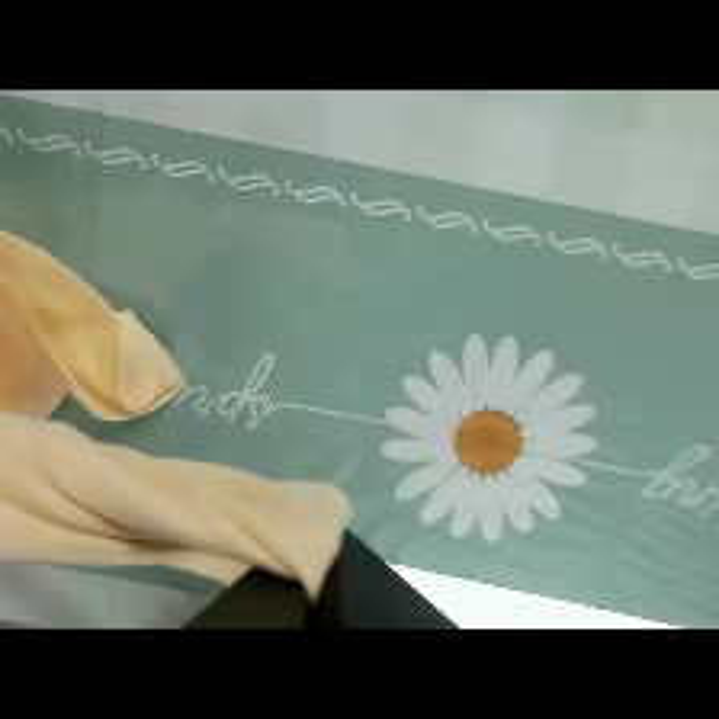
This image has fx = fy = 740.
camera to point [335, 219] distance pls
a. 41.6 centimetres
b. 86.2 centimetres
a.
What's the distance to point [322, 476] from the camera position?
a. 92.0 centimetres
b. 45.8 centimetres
b.
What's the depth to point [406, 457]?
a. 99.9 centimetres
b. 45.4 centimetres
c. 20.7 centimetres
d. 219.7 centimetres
b.
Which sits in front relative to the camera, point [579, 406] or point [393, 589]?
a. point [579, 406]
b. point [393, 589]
b.
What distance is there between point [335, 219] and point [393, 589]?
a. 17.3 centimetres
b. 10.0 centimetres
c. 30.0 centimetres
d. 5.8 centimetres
c.
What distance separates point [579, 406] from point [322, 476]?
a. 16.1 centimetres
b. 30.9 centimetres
a.
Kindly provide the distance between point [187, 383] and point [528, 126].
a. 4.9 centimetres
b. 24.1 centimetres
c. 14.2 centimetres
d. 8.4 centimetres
b.
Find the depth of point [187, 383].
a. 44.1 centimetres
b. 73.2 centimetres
a.
